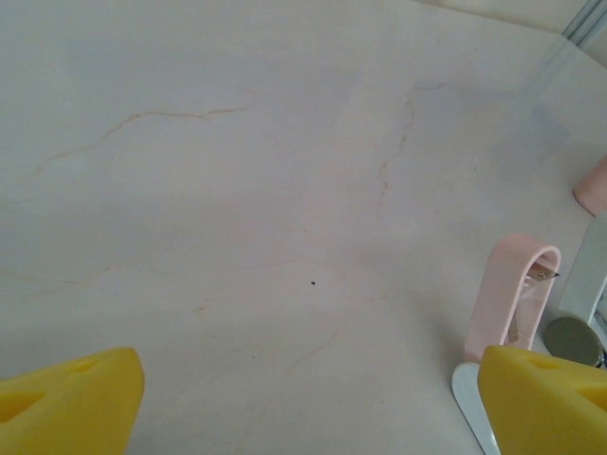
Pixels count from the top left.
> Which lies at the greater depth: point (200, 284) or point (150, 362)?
point (200, 284)
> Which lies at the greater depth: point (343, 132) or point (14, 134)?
point (343, 132)
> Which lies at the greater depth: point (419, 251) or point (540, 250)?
point (419, 251)
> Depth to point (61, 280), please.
around 14.6 cm
